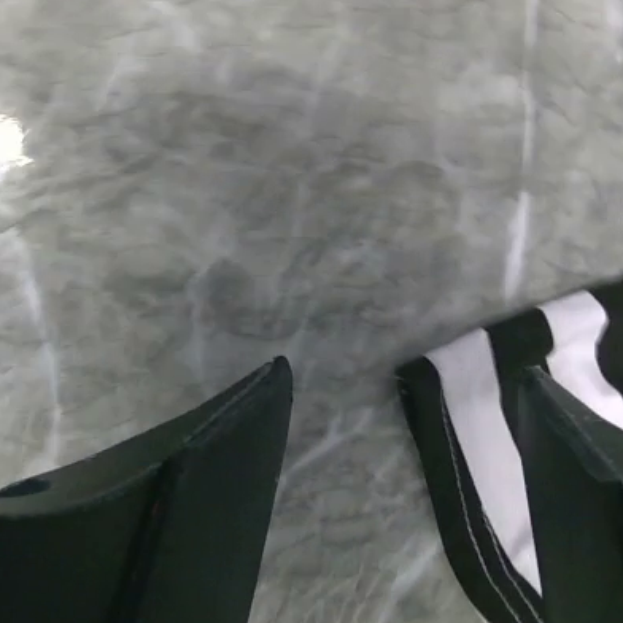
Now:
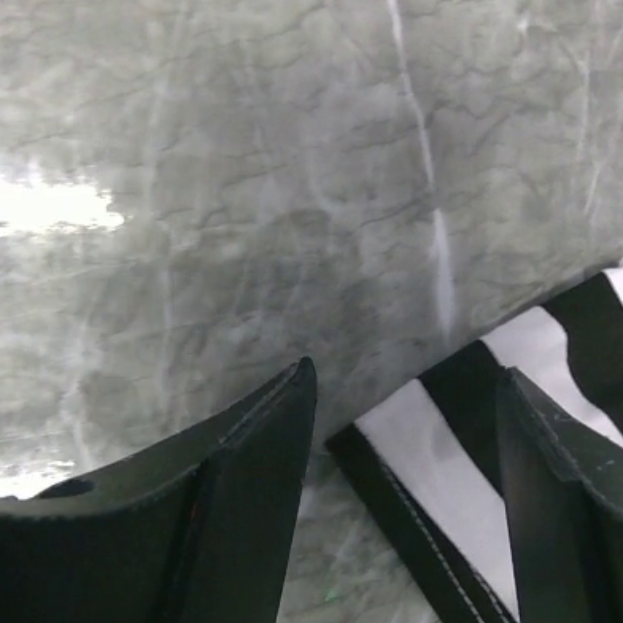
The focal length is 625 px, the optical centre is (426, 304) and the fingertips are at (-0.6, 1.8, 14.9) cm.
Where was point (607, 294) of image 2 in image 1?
out of view
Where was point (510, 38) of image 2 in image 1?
[610, 66]
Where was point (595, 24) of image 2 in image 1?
out of view
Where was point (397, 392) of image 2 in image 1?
[461, 339]
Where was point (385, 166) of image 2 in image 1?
[495, 144]
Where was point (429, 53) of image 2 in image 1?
[549, 61]
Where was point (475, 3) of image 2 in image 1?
[591, 31]
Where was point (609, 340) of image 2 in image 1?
out of view
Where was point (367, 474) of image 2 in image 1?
[424, 404]
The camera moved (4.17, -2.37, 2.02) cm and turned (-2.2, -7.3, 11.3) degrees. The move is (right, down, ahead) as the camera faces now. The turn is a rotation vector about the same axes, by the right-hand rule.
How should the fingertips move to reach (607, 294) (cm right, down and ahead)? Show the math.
In image 1: out of view, so can't triangulate
Depth ≈ 17.3 cm
Right of the camera = (x - centre x) * depth / focal length = (607 - 426) * 17.3 / 625 = 5.0 cm
Down from the camera = (y - centre y) * depth / focal length = (294 - 304) * 17.3 / 625 = -0.3 cm
Offset = (right, down, depth) - fingertips = (5.0, -0.3, 17.3) - (-0.6, 1.8, 14.9) = (5.6, -2.1, 2.4) cm
Between the fingers? no
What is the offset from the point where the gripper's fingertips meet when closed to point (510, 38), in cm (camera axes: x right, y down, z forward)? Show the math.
In image 1: (610, 66)
Lens distortion: small
With the camera's turn undone = (610, 66) rotated by (2.2, 7.3, -11.3) degrees = (647, -14)
Shift in x = 647 - 510 = 137 px
Pixels from centre = 647 - 426 = 221 px
Depth = (focal length * move right - pixels from centre * move ahead) / shift = (625 * 4.17 - 221 * 2.02) / 137 = (2606.25 - 446.42) / 137 = 2159.83 / 137 = 15.8 cm
Right of the camera = (x - centre x) * depth / focal length = (510 - 426) * 15.8 / 625 = 2.1 cm
Down from the camera = (y - centre y) * depth / focal length = (38 - 304) * 15.8 / 625 = -6.7 cm
Offset = (right, down, depth) - fingertips = (2.1, -6.7, 15.8) - (-0.6, 1.8, 14.9) = (2.7, -8.5, 0.9) cm
Between the fingers? no
